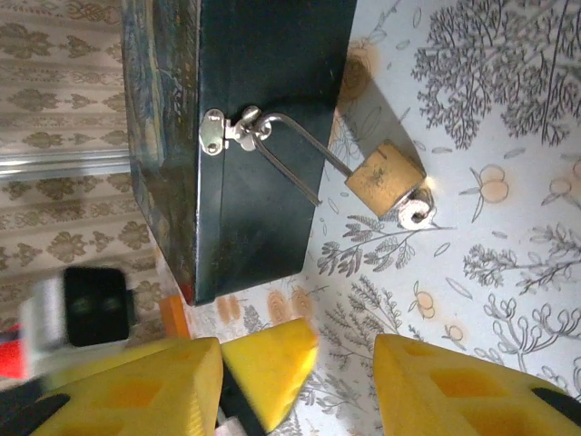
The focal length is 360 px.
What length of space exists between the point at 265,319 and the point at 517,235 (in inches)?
9.88

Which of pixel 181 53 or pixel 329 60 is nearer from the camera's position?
pixel 181 53

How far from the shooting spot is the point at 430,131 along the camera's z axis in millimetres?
161

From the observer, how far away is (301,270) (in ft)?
0.889

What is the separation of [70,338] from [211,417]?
12.5 cm

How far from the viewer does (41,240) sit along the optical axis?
734 millimetres

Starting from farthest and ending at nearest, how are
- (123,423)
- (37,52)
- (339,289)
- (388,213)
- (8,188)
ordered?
1. (8,188)
2. (37,52)
3. (339,289)
4. (388,213)
5. (123,423)

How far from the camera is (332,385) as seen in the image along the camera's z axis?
0.262m

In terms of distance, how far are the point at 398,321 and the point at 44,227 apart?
2.626 feet

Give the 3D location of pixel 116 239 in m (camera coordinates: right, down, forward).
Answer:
(-0.403, 0.049, 0.805)

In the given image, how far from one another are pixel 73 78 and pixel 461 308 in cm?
63.4

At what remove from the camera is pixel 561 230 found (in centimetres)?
12.4

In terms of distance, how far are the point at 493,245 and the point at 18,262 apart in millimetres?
850

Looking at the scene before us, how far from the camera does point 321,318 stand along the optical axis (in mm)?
259

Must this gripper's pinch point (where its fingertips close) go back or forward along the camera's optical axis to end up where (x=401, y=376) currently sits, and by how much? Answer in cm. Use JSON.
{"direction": "back", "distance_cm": 2.3}

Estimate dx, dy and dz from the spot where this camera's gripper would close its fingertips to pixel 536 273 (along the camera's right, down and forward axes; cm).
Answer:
(9.1, -1.4, 4.0)

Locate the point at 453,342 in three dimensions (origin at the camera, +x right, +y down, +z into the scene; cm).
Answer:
(7.7, 6.0, 16.9)

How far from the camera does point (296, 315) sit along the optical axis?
28.9 centimetres

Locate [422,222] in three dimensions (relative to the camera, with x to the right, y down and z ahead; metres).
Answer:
(0.063, 0.002, 0.172)

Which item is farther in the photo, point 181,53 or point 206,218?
point 206,218

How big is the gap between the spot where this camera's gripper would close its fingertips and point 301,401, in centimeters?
24.5

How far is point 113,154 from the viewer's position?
81.8 cm

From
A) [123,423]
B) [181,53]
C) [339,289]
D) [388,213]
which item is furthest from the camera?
[339,289]

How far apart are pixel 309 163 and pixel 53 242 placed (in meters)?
0.739

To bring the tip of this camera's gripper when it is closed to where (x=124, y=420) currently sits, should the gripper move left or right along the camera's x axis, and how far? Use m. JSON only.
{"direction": "left", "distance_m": 0.029}

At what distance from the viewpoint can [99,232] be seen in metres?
0.791

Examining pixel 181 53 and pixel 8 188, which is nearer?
pixel 181 53
